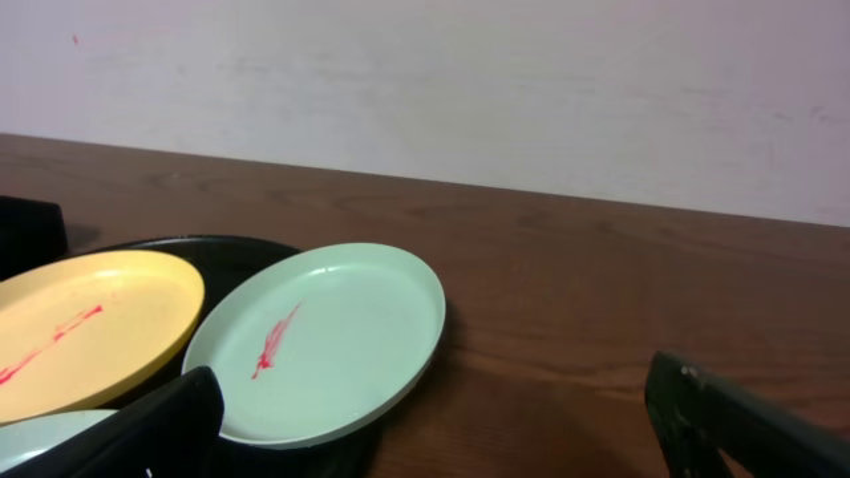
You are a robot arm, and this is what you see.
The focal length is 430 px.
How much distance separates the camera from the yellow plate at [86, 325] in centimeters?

Approx. 34.3 cm.

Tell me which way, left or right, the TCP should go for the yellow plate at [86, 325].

Left.

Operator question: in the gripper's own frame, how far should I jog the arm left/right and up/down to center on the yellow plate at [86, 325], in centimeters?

27.0 cm left, 13.6 cm down.

